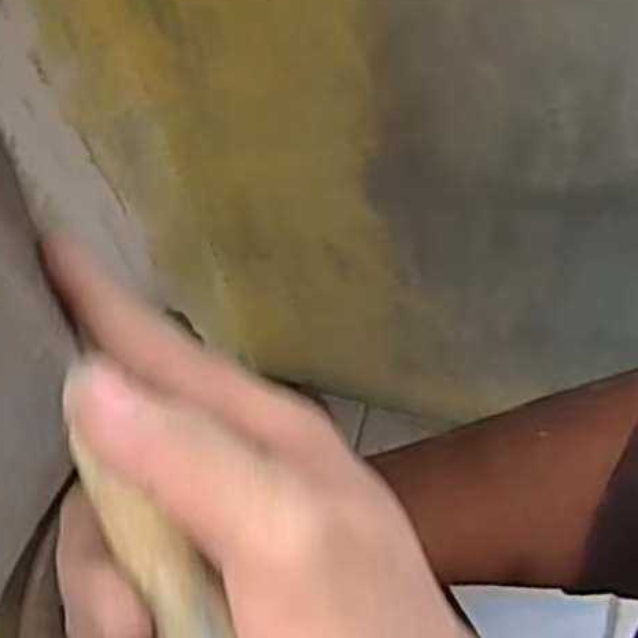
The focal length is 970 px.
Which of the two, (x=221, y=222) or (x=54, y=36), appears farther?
(x=221, y=222)

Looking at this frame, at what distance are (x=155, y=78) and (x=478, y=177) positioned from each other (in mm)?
181

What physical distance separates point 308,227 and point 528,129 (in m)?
0.22

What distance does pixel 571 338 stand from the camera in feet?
2.40

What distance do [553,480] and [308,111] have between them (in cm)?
22.8

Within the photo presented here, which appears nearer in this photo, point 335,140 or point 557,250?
point 335,140

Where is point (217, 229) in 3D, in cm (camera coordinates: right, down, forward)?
(-7.2, -6.4, 69.0)

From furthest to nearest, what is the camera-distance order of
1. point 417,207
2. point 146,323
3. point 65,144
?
point 417,207 > point 65,144 > point 146,323

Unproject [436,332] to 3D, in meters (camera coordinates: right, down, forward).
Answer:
(0.096, 0.011, 0.784)

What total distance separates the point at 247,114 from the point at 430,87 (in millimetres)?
118

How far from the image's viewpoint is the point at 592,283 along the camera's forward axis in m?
0.63

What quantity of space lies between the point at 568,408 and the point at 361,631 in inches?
12.86

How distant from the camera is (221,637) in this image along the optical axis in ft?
0.69

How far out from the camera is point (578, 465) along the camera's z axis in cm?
48.4

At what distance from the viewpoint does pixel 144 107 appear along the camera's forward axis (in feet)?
1.76

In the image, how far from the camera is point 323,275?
0.73 metres

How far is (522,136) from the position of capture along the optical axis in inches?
18.59

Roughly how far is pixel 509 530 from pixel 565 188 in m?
0.18

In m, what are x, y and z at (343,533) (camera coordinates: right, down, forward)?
(0.005, 0.044, 0.202)

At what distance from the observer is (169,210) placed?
0.63m

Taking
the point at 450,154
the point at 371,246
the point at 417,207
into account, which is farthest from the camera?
the point at 371,246

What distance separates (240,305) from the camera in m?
0.86

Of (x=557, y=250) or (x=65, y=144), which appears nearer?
(x=65, y=144)
